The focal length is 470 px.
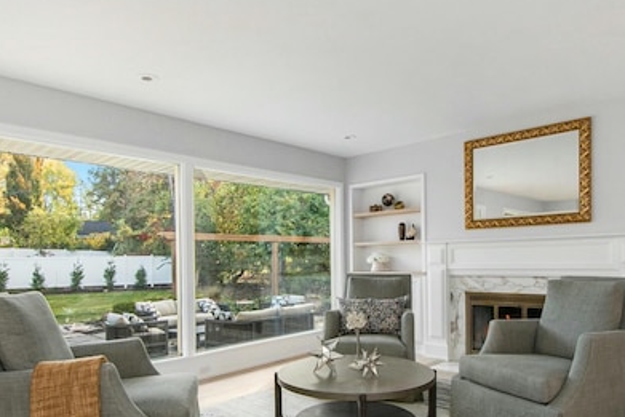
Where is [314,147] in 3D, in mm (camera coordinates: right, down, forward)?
(29, -686, 5597)

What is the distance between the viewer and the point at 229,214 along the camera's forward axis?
488 cm

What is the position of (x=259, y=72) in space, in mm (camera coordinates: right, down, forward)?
(-360, -931, 3417)

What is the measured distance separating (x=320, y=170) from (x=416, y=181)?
1155mm

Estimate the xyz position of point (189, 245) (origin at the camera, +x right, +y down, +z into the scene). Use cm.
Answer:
(-113, 35, 440)

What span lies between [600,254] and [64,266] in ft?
14.4

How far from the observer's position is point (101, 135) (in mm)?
3945

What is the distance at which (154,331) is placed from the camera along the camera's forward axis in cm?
414

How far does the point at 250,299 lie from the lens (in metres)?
4.96

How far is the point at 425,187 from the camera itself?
17.2 ft

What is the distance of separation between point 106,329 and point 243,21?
272 centimetres

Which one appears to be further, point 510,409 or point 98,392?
point 510,409

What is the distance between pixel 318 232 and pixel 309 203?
381mm

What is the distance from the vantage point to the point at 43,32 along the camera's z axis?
112 inches

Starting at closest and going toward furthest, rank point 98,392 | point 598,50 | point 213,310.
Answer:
point 98,392, point 598,50, point 213,310

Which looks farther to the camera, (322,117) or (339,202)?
(339,202)

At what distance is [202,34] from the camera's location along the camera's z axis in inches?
113

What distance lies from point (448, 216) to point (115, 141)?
3.30 metres

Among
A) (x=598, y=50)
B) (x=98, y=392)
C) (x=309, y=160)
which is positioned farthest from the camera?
(x=309, y=160)

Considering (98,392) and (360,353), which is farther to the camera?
(360,353)

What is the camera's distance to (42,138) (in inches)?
142

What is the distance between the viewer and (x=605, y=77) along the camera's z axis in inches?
139

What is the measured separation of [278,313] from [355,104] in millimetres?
2452
